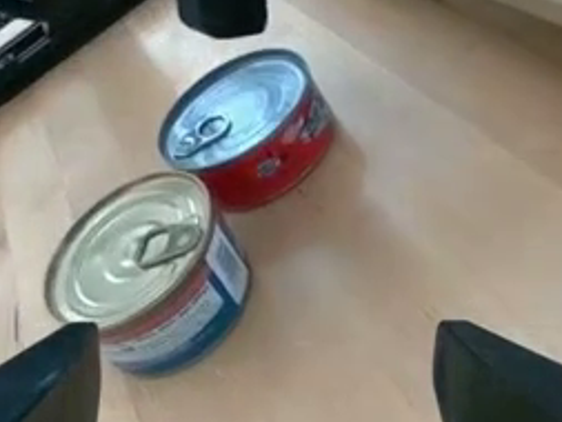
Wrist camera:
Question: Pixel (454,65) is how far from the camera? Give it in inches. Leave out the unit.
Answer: 14.3

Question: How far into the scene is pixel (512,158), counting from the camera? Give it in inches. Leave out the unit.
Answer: 12.0

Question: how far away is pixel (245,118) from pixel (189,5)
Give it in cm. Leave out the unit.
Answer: 6.3

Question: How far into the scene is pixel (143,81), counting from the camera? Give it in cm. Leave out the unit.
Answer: 51.4

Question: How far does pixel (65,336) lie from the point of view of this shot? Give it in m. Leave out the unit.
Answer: 0.095

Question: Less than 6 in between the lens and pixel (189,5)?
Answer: No

